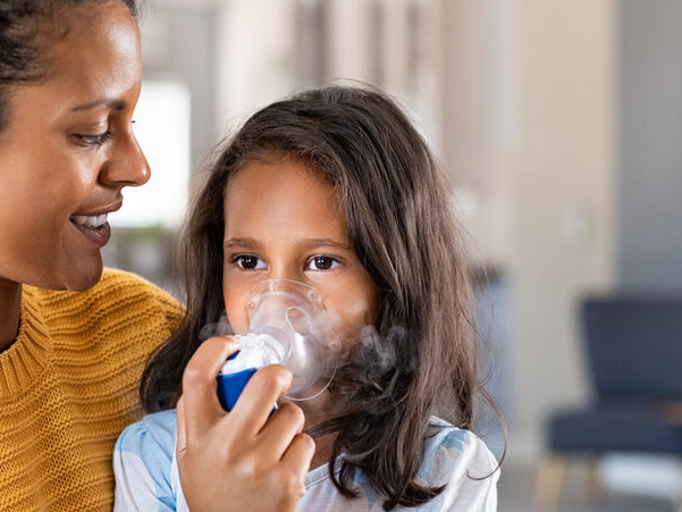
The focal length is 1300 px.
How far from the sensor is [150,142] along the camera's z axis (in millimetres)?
9949

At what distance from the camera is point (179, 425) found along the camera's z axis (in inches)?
43.3

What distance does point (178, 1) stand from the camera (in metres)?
9.93

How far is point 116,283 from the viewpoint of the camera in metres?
1.53

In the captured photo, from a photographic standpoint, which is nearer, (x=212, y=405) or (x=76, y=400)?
(x=212, y=405)

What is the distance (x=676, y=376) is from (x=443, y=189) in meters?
5.04

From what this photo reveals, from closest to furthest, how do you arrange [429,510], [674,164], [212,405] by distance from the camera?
[212,405], [429,510], [674,164]

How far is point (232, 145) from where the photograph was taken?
4.66 ft

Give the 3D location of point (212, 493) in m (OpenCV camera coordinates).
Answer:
(-0.10, 0.19, 1.05)

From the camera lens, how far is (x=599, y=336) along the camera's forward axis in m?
6.44

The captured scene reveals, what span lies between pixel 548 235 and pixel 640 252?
56 centimetres

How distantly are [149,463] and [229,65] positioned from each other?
8.86m

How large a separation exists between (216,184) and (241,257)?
16 centimetres

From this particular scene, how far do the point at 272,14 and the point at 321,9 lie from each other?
0.92 metres

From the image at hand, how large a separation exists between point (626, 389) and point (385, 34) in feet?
8.42

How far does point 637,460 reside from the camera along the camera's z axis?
682 cm

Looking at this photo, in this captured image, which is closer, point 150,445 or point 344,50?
point 150,445

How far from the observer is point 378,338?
135cm

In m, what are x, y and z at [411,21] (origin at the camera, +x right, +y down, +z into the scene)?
(0.39, -1.33, 7.43)

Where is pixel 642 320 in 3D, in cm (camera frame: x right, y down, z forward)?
(143, 31, 636)

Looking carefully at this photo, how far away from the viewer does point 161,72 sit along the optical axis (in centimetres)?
990

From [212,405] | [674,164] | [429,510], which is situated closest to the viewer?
[212,405]
